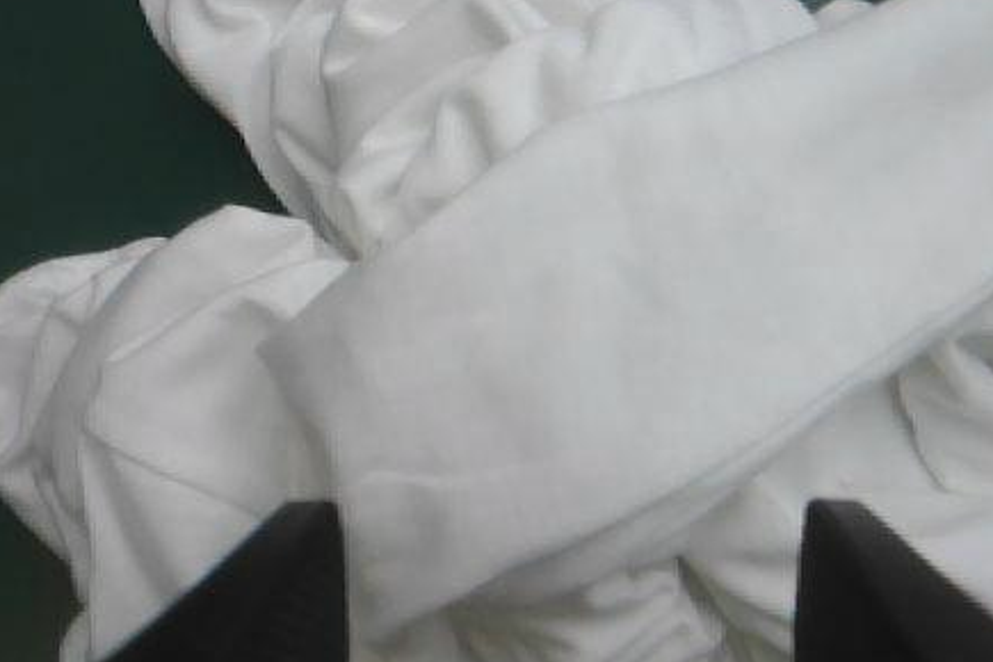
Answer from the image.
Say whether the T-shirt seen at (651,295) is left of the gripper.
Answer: Nope.
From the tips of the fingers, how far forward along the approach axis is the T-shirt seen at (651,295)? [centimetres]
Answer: 6.6 cm.
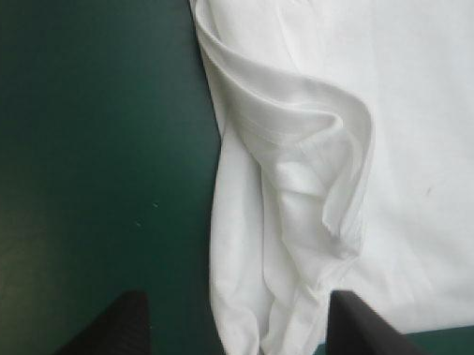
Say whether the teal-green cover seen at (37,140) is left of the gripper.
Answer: Yep.
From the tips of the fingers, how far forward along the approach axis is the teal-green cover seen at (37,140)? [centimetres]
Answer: 12.9 cm.
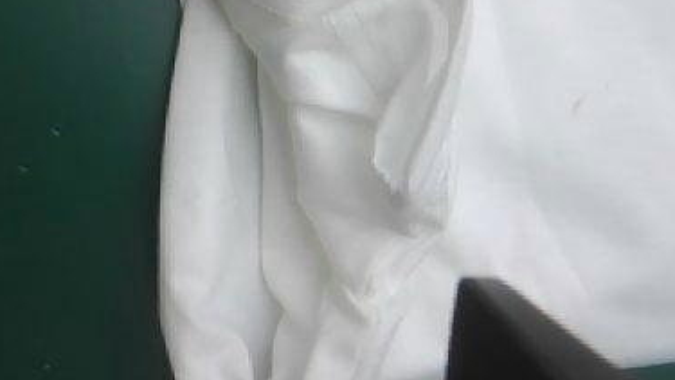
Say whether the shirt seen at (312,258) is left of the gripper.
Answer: Nope.
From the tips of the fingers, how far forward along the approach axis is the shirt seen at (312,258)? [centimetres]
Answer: 10.8 cm.
